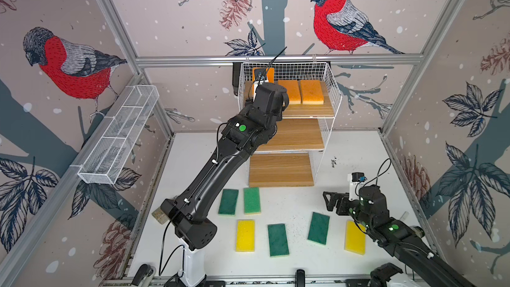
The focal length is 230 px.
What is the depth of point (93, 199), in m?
0.743
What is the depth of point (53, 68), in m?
0.614
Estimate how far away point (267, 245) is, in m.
0.849
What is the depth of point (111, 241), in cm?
81.6
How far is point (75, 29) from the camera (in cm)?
68.0
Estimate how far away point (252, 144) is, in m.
0.488
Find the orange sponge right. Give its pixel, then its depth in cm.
(312, 93), 74.5 cm
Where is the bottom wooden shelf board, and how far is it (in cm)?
(266, 170), 105.9 cm
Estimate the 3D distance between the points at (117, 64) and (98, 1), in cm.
20.3
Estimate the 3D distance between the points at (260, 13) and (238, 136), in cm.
60.6
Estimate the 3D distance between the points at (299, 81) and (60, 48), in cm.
71.5
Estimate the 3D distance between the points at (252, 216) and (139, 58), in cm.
80.9
